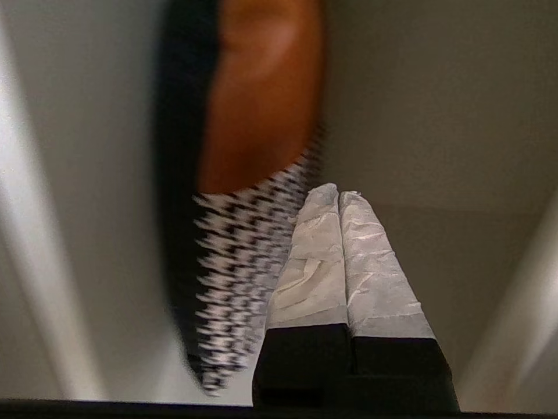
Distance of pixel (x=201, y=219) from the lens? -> 0.286 meters
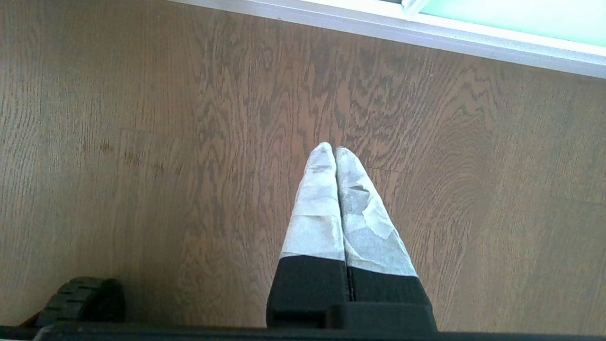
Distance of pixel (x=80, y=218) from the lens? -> 0.525 meters
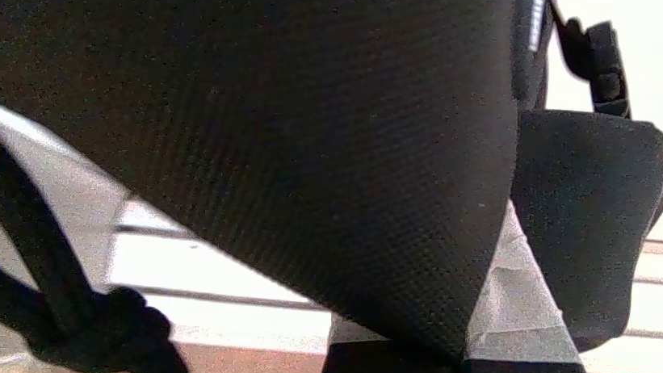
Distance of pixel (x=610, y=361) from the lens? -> 0.359 meters
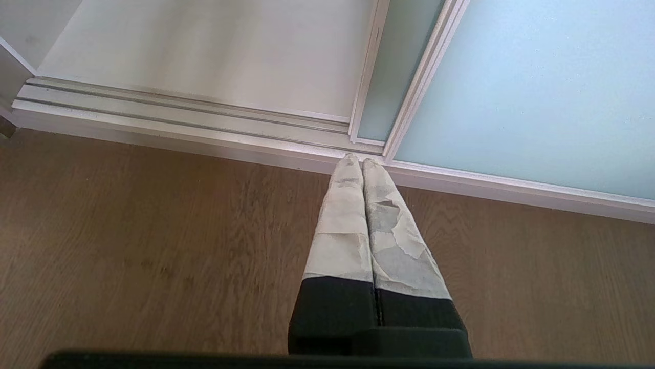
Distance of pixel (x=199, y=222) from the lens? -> 0.681 meters
